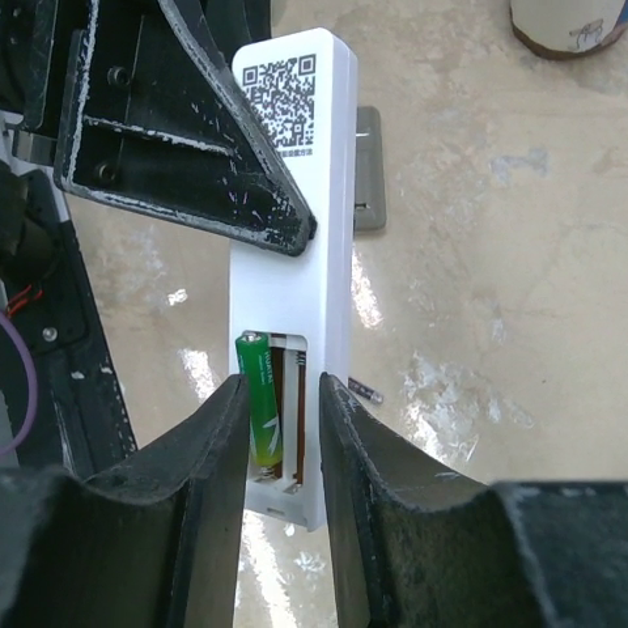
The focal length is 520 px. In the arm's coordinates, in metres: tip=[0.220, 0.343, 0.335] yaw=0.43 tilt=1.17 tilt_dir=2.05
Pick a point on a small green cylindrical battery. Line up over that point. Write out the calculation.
Small green cylindrical battery: at (253, 346)
Spot straight below the gripper: (286, 388)
Offset right in the picture ~ -0.009 m
Offset up in the picture ~ 0.012 m
Picture right, in the arm's axes = (cos(yaw), sin(yaw)) = (cos(0.43), sin(0.43)) = (0.909, 0.417)
Picture up, in the arm's axes = (-sin(yaw), cos(yaw)) = (-0.417, 0.909)
Move = offset right * picture right + offset up * picture up = -0.009 * (0.909, 0.417) + 0.012 * (-0.417, 0.909) = (-0.013, 0.007) m
Target = tip + move = (0.220, 0.343) + (-0.013, 0.007) = (0.207, 0.350) m
Length of the move = sqrt((-0.013)**2 + 0.007**2) = 0.015 m
Lined up already (within 0.02 m)? 0.015 < 0.02, so yes
